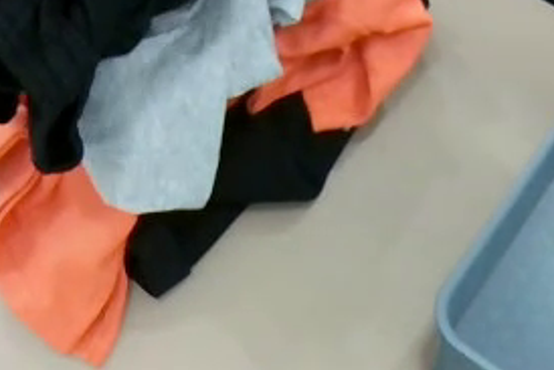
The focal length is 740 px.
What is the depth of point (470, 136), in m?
0.535
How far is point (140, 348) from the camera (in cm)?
46.7
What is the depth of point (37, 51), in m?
0.288
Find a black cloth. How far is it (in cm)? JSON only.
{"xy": [275, 160], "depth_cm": 48.6}
